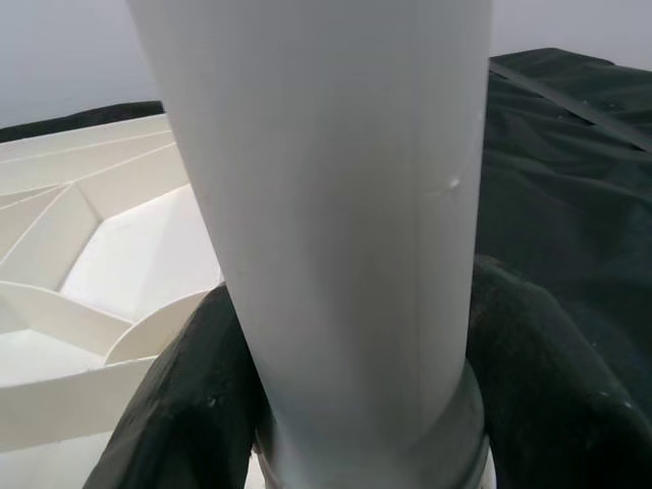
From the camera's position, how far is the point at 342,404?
0.059m

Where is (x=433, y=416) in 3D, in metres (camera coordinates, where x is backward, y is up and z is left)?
(-0.063, -0.027, -0.017)

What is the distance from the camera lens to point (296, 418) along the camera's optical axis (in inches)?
2.50

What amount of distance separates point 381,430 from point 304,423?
1.2 cm

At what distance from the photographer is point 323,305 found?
5.4 centimetres

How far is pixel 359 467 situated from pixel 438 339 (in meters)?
0.024

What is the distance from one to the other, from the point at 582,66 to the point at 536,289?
53.9 centimetres

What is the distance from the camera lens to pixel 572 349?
0.187ft

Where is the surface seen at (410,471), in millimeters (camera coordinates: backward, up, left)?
(-64, -36, -13)

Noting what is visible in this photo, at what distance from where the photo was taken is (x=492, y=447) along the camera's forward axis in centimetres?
6.6

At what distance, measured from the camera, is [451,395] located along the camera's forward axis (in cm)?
6.4

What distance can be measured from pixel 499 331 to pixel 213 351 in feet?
0.143

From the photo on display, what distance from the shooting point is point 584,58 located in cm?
49.7

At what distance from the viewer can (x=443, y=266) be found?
5.5cm

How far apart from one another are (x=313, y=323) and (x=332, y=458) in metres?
0.025

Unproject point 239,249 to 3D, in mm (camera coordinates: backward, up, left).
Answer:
(-54, -1, 11)

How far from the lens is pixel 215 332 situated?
0.063m

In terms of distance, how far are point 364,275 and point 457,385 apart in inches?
1.09
